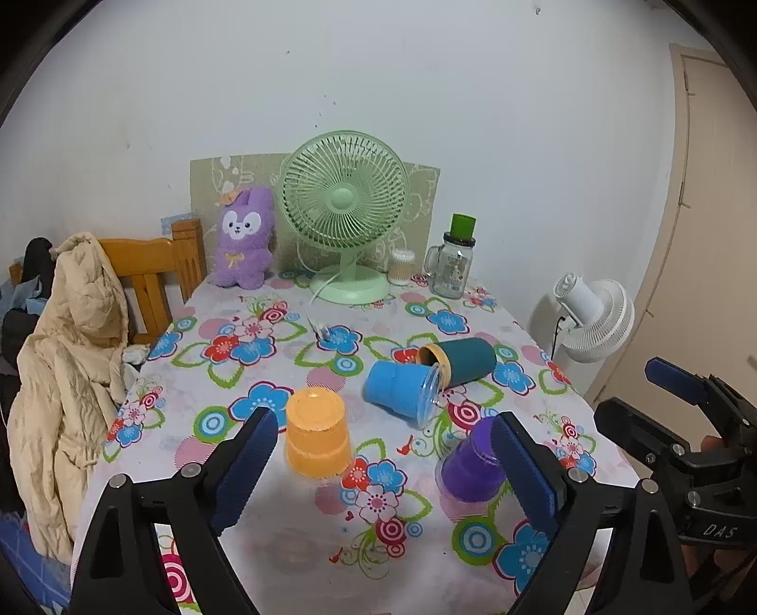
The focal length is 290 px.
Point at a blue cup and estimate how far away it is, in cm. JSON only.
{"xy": [406, 389], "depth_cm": 31.4}
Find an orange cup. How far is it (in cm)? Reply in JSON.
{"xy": [319, 451], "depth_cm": 23.8}
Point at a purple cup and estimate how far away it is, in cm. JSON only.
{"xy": [471, 472], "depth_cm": 23.4}
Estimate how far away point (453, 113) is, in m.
0.53
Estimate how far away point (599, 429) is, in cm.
10.3
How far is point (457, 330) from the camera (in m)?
0.54
